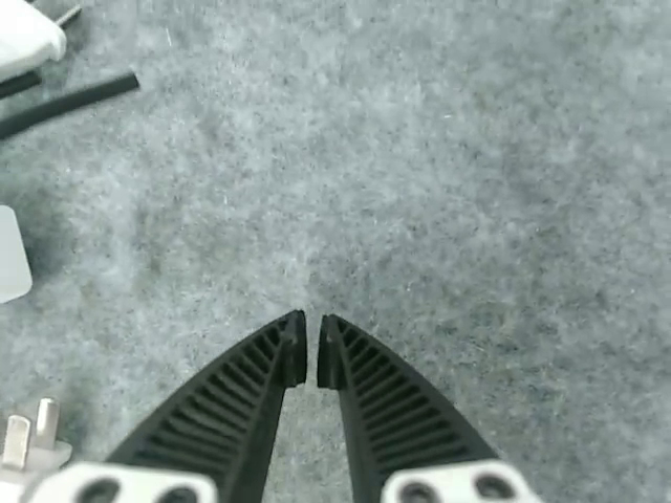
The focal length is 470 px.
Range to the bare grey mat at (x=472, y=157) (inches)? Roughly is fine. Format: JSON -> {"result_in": 7}
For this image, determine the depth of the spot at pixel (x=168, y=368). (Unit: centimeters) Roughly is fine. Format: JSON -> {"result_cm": 16}
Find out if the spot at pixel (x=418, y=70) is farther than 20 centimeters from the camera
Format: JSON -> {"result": false}
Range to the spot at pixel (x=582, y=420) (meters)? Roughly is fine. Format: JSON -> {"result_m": 0.15}
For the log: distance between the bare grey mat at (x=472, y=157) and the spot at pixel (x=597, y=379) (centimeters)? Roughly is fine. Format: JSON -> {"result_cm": 8}
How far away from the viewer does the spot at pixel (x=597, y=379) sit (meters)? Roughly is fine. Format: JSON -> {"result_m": 0.15}
